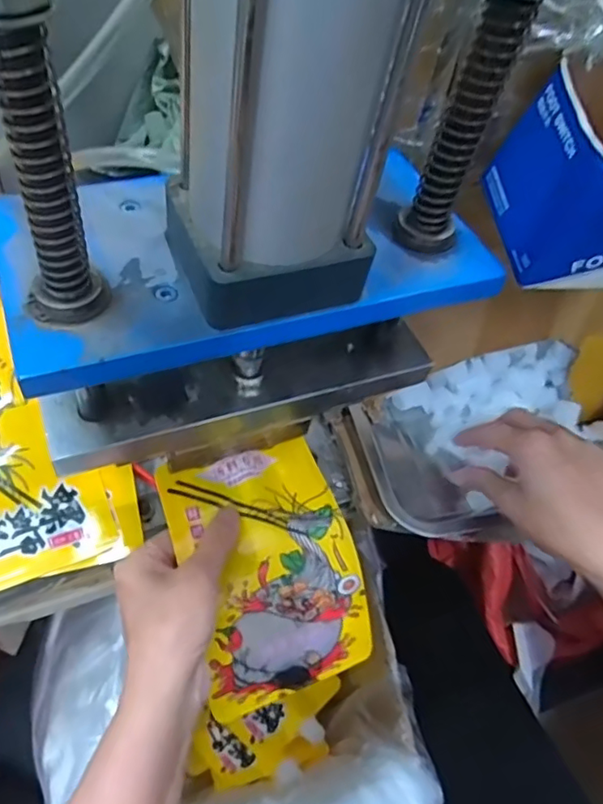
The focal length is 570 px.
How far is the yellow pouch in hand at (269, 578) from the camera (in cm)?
38.8
